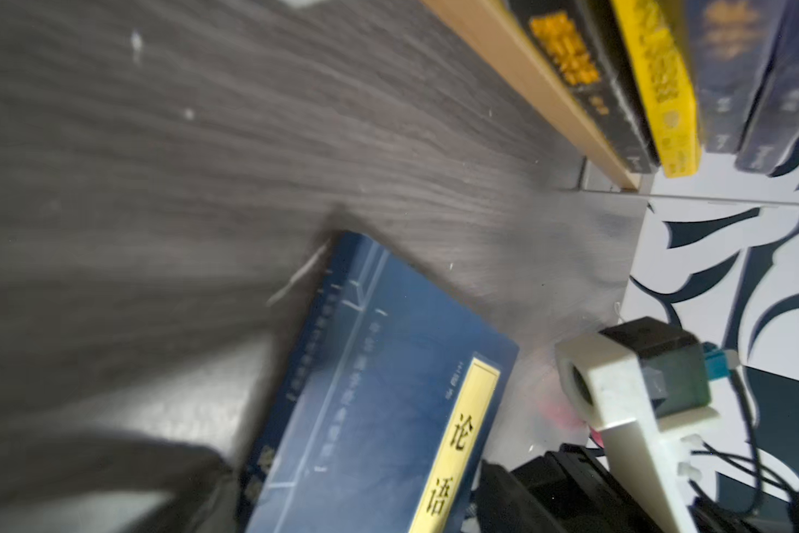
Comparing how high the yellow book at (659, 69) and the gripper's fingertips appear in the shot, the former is higher.
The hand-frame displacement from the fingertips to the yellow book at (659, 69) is 79 millimetres right, 91 millimetres up and 45 millimetres forward.
